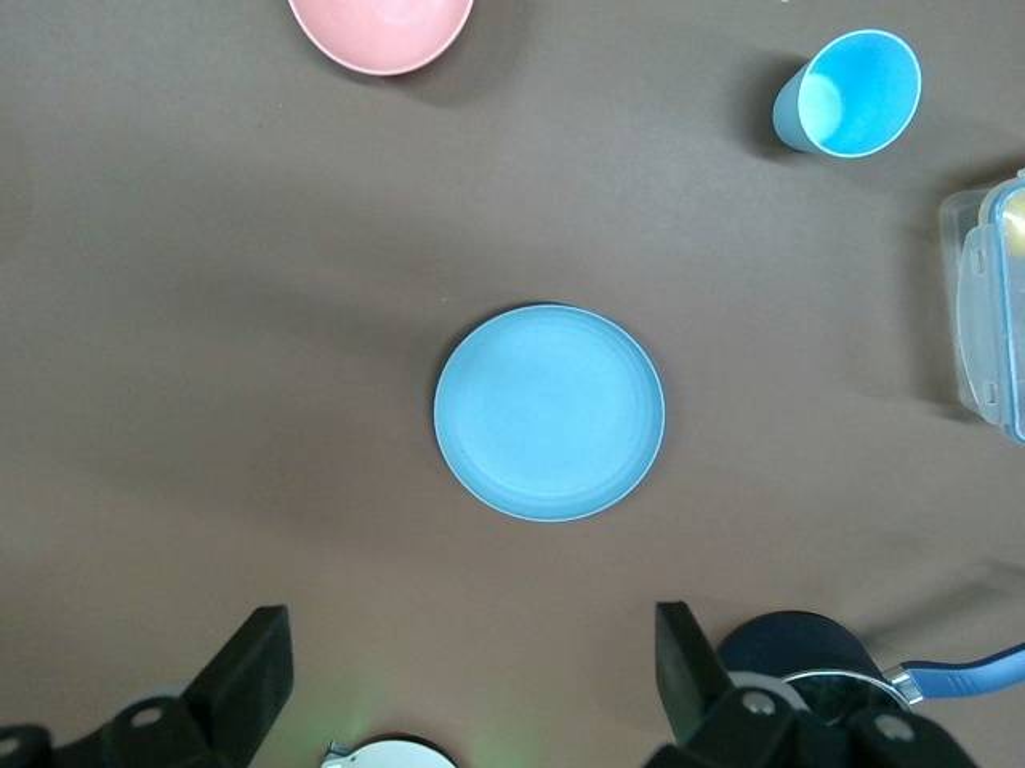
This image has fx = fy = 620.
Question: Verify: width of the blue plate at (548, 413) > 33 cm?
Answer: nope

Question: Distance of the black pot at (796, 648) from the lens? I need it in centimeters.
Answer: roughly 55.5 cm

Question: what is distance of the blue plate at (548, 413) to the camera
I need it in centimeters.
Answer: roughly 55.4 cm

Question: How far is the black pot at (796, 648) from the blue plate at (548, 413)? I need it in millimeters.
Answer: roughly 309 mm

